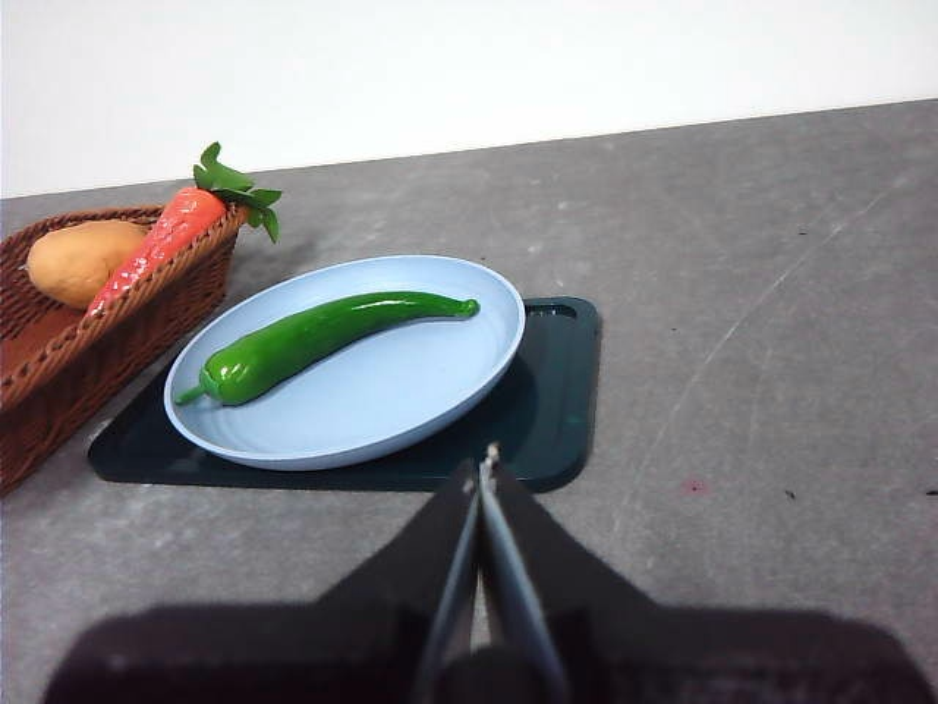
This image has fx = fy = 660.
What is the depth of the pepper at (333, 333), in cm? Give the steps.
True span ≈ 14.5 cm
Opposite edges: (196, 386), (435, 294)
Apparent span = √((435 − 196)² + (386 − 294)²) = 256 px
Distance = focal length × true span / apparent span = 660 × 14.5 / 256 = 37.4 cm
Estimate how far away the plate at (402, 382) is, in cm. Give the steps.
True span ≈ 18.9 cm
Opposite edges: (168, 415), (523, 313)
Apparent span = √((523 − 168)² + (415 − 313)²) = 369 px
Distance = focal length × true span / apparent span = 660 × 18.9 / 369 = 33.8 cm
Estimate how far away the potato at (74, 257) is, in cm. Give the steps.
True span ≈ 6.5 cm
Opposite edges: (45, 293), (106, 220)
Apparent span = √((106 − 45)² + (293 − 220)²) = 95 px
Distance = focal length × true span / apparent span = 660 × 6.5 / 95 = 45.2 cm
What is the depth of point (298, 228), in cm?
60.5
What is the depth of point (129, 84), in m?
0.72
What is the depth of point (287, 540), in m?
0.29
